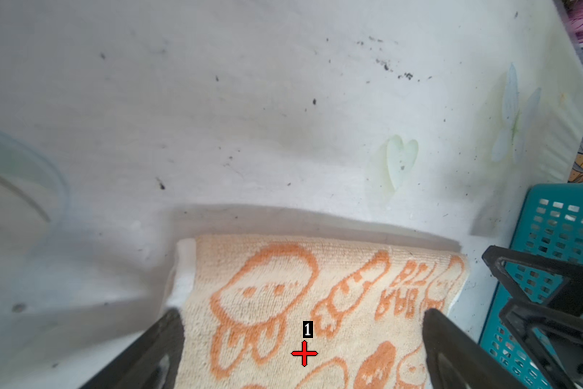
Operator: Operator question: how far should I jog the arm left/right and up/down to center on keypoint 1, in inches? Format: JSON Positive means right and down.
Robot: {"right_in": 0.0, "down_in": 2.1}
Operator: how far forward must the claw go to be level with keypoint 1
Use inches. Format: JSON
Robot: {"estimate_in": 0.9}
